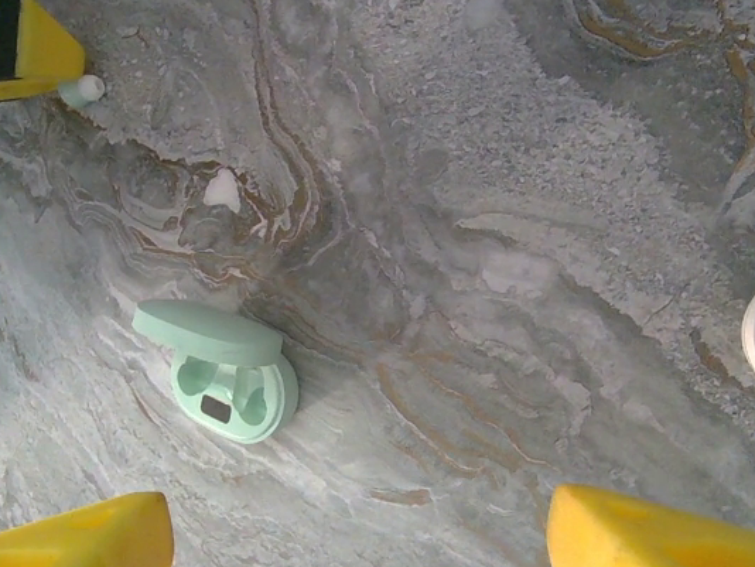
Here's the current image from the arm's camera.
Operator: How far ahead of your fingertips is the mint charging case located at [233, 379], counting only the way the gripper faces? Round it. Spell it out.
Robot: Five inches.
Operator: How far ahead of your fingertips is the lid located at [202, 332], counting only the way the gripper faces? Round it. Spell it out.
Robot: Four inches.
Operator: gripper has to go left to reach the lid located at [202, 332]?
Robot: Yep.
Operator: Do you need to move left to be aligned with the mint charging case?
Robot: Yep.
